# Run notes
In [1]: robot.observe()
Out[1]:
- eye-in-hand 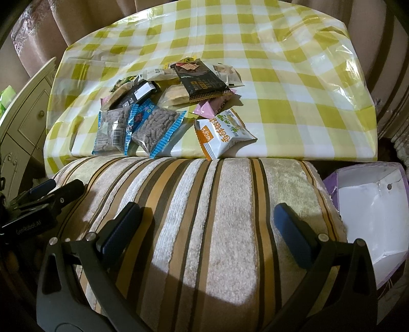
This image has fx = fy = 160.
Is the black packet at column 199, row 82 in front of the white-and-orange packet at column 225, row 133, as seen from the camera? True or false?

False.

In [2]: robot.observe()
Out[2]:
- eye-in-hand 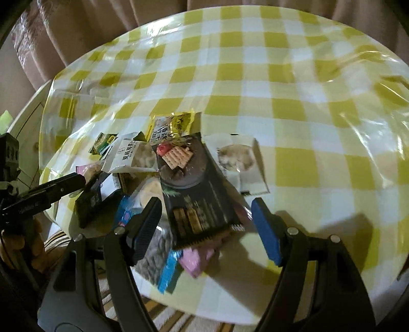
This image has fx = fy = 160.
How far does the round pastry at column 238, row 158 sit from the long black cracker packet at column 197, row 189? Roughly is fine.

0.07 m.

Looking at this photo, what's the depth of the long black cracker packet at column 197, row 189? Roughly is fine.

0.15 m.

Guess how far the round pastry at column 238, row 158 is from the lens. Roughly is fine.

0.18 m.

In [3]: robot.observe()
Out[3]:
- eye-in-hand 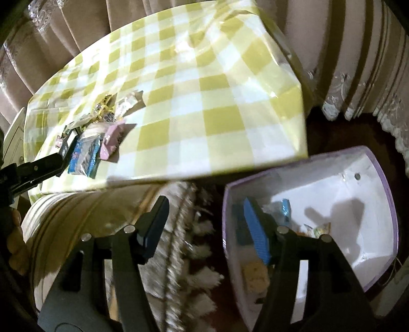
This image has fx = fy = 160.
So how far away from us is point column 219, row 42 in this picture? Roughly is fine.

0.29 m.

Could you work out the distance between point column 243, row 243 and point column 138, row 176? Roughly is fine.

0.21 m.

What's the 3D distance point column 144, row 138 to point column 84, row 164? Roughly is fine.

0.13 m.

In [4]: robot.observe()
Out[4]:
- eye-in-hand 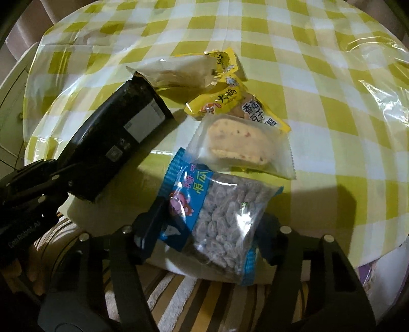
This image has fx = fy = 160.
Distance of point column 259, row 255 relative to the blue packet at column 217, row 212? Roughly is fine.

0.05 m.

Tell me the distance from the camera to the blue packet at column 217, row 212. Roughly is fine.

0.09 m.

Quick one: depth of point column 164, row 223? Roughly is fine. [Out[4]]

0.10 m.

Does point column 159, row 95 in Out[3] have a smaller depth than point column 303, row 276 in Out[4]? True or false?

False.

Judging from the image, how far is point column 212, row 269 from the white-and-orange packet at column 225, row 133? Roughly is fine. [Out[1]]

0.15 m.

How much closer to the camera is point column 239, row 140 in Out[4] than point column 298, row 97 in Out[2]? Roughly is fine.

0.12 m.

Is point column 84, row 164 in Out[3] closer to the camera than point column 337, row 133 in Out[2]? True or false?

False.

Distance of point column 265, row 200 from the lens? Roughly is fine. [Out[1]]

0.12 m.

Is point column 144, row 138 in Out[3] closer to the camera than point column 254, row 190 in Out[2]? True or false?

False.

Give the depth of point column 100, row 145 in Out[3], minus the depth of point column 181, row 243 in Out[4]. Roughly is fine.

0.15 m.

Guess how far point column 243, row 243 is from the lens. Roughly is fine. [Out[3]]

0.25 m.

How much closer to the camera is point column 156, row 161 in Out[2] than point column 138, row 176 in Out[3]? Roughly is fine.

0.03 m.

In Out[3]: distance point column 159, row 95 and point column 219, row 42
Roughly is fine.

0.19 m.

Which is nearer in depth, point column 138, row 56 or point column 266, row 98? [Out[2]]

Point column 266, row 98.

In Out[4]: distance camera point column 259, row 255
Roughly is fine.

0.10 m.

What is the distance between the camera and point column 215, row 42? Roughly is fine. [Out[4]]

0.20 m.

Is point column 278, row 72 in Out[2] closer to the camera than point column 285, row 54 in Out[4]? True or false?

False.

